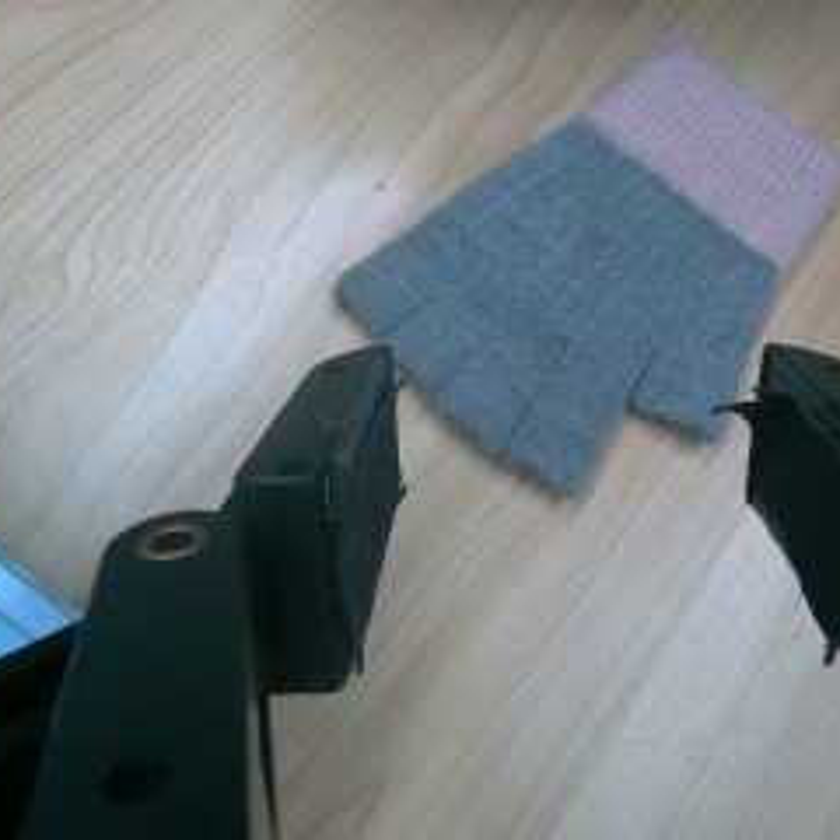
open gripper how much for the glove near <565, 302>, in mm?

About 104 mm

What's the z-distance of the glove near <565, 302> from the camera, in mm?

About 234 mm

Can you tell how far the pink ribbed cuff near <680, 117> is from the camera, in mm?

About 271 mm

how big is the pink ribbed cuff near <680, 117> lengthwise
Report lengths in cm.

About 8.6 cm

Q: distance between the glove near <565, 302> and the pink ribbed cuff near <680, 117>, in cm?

About 9.2 cm

